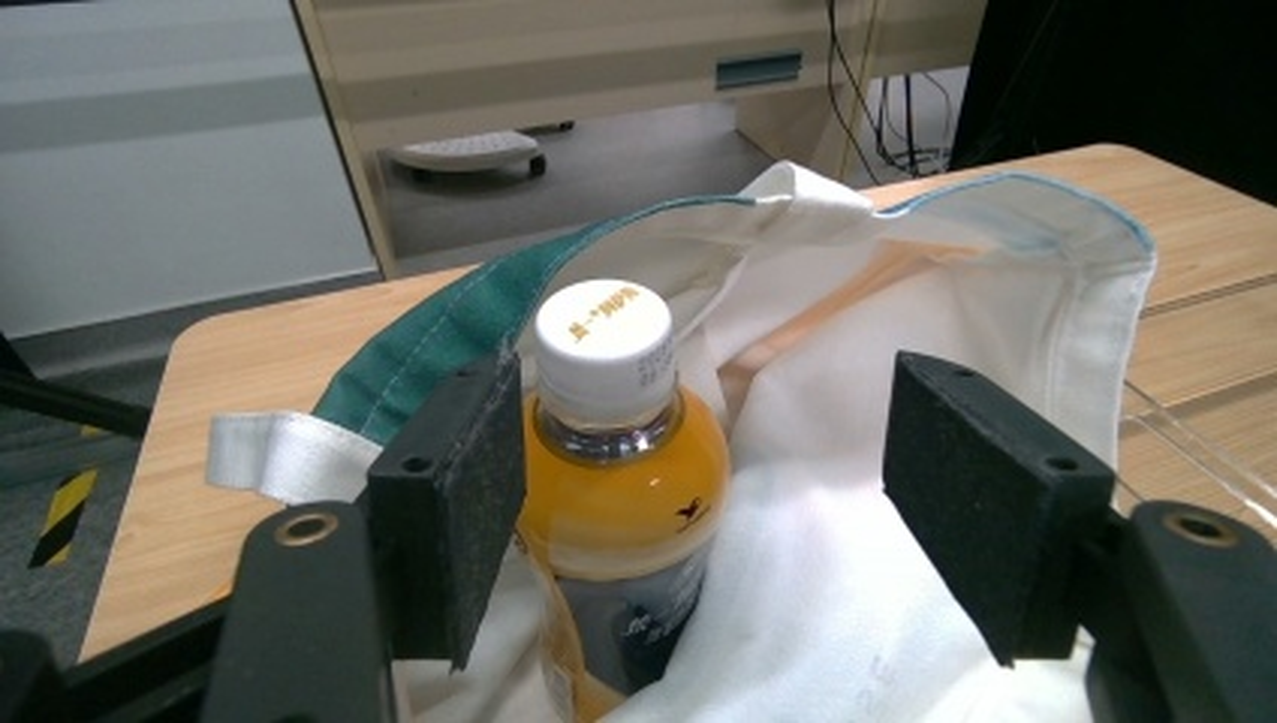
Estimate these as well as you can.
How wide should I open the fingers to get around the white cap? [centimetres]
~2.8 cm
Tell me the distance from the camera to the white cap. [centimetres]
~13.6 cm
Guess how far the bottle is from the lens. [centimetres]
~14.4 cm
